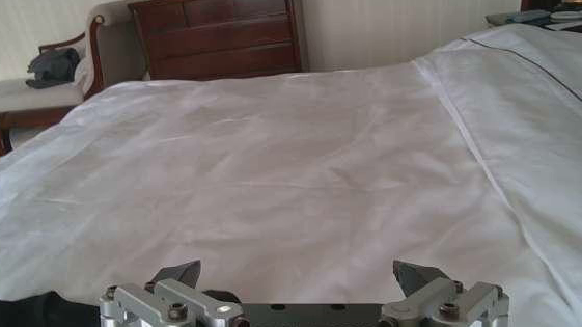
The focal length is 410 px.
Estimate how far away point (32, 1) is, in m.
3.41
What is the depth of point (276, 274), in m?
0.51
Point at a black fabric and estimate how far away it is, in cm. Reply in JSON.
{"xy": [53, 67], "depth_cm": 307.5}
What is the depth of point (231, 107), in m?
1.11
